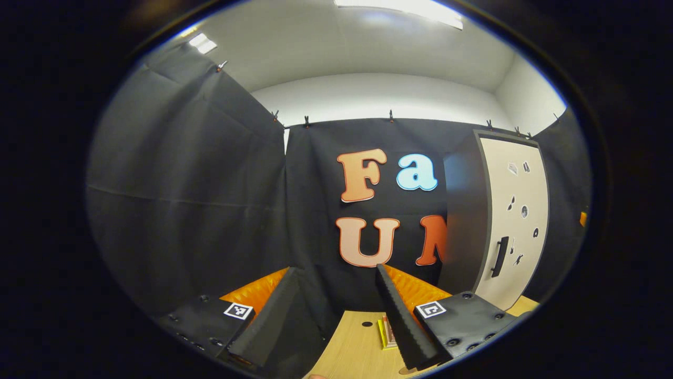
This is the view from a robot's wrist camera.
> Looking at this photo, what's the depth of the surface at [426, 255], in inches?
28.7 in
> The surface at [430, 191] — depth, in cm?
80.0 cm
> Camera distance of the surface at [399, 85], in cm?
149.8 cm
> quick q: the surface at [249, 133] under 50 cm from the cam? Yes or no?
No
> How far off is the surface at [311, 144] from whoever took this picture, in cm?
105.6 cm
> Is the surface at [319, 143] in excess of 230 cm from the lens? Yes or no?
No
